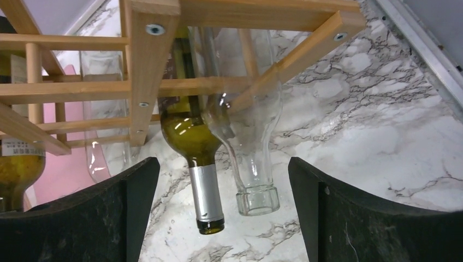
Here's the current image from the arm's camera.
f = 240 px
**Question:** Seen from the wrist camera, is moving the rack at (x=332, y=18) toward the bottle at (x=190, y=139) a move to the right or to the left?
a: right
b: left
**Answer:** b

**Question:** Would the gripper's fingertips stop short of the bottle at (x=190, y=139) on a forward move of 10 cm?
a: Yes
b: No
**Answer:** b

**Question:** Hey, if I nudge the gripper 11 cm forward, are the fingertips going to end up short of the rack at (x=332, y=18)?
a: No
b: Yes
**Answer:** a

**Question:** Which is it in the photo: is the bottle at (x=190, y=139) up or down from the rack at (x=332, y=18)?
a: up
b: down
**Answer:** b

